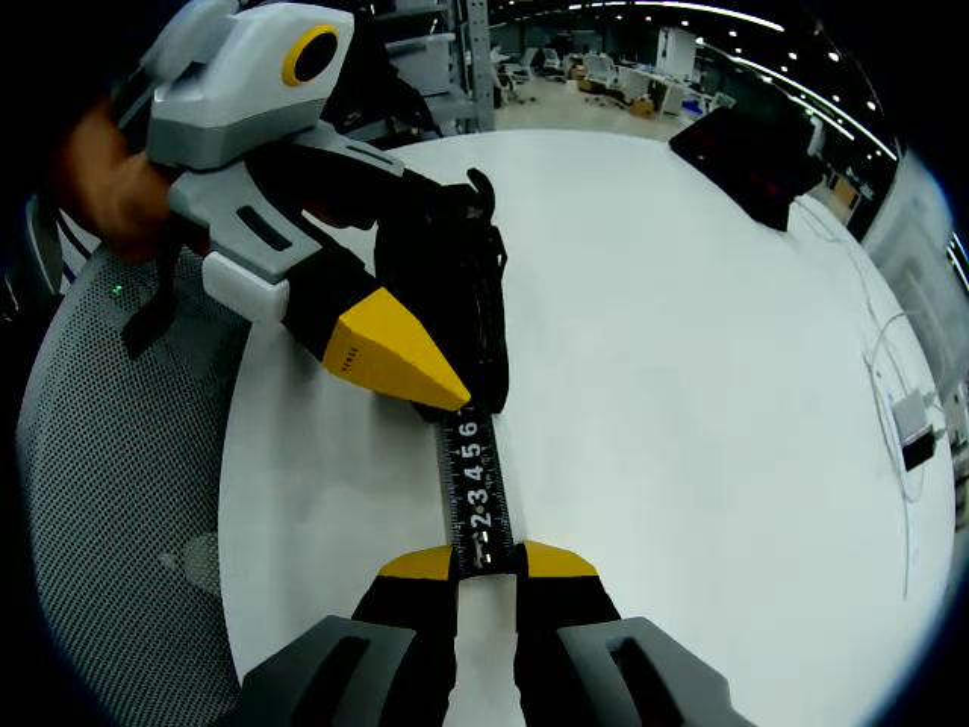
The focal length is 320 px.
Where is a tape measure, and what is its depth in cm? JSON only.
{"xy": [482, 541], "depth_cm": 10.7}
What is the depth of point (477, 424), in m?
0.132
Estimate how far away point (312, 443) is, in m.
0.154
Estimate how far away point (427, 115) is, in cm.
70.1
